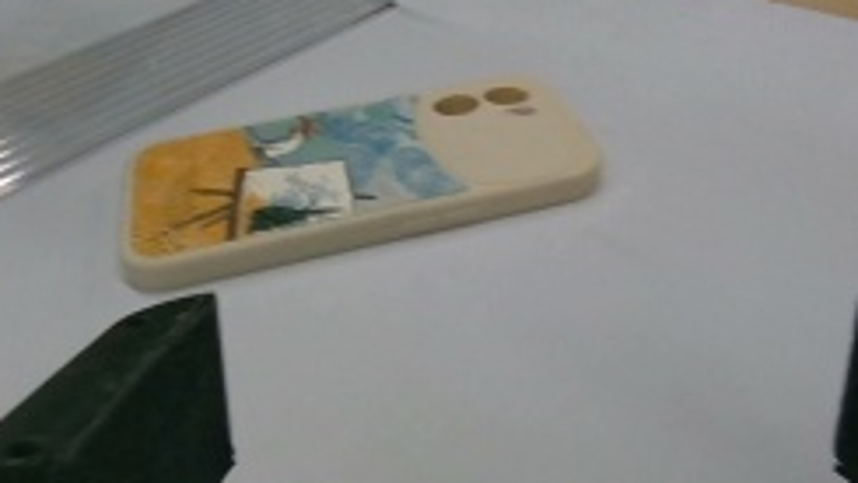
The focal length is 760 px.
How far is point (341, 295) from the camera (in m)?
0.241
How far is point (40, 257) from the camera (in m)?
0.264
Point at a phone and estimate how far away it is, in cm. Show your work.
Location: (253, 197)
Edge pixels: (124, 224), (580, 126)
Apparent span = √((580 − 124)² + (224 − 126)²) = 466 px
True span ≈ 16.6 cm
Depth = focal length × true span ÷ apparent span = 760 × 16.6 ÷ 466 = 27.1 cm
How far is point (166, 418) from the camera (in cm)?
8.0
